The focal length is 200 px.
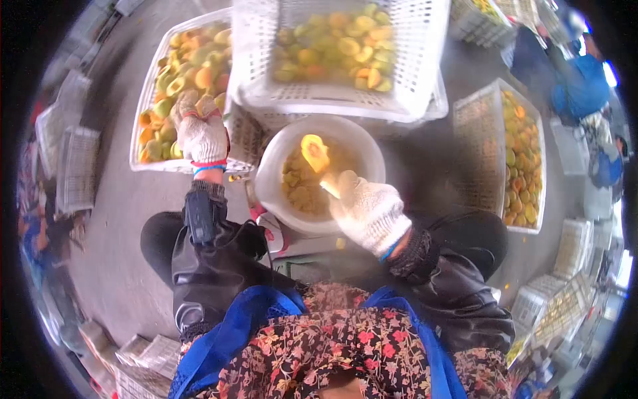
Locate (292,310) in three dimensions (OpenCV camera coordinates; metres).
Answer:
(-0.055, 0.164, 0.283)

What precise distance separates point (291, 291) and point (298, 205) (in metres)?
0.31

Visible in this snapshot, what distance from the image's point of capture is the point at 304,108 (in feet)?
1.14

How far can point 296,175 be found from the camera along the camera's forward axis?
578 mm

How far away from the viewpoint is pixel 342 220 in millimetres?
288

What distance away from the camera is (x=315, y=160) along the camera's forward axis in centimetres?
27.2

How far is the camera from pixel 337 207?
0.29 metres

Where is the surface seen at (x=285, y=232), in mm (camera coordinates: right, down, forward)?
(-145, 95, 678)

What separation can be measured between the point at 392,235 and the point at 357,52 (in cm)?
46.4

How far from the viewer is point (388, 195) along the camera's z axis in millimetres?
276

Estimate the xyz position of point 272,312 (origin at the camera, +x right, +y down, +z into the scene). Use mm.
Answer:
(-84, 165, 271)

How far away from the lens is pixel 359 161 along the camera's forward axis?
0.55m

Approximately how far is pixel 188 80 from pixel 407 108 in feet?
1.71

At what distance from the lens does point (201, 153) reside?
0.27 meters

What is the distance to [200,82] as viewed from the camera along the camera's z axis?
1.177 ft
